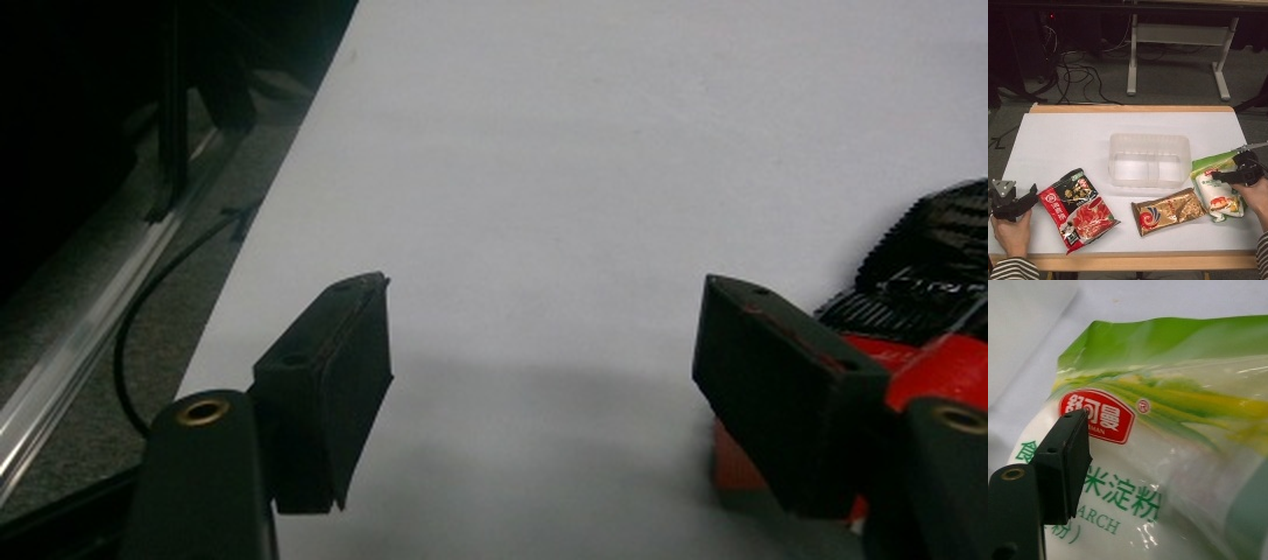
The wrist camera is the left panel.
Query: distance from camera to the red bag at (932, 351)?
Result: About 97 mm
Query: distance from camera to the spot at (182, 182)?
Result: About 1047 mm
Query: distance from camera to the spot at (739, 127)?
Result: About 196 mm
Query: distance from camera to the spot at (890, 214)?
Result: About 167 mm
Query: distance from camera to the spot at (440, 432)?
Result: About 116 mm
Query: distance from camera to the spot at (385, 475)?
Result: About 110 mm
